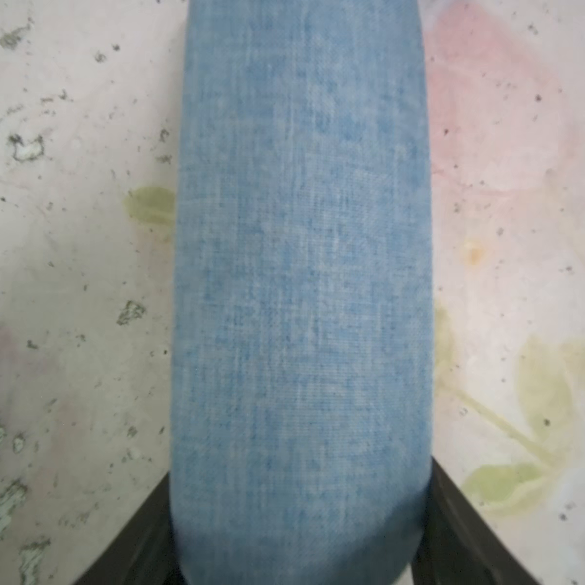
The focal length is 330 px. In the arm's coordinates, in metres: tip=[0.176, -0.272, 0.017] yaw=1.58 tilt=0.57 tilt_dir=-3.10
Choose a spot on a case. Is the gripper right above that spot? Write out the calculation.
Case: at (300, 252)
Spot straight below the gripper: (302, 471)
Offset right in the image ≈ 0.000 m
Offset up in the image ≈ 0.054 m
Image right, in the arm's axes = (cos(yaw), sin(yaw)) = (cos(1.58), sin(1.58)) = (-0.009, 1.000)
Image up, in the arm's axes = (-sin(yaw), cos(yaw)) = (-1.000, -0.009)
Move = offset right × image right + offset up × image up = 0.000 × (-0.009, 1.000) + 0.054 × (-1.000, -0.009) = (-0.054, 0.000) m
Goal = tip + move = (0.176, -0.272) + (-0.054, 0.000) = (0.122, -0.272) m
Length of the move = √((-0.054)² + 0.000²) = 0.054 m
Lined up (within 0.02 m)? 0.054 ≥ 0.02, so no
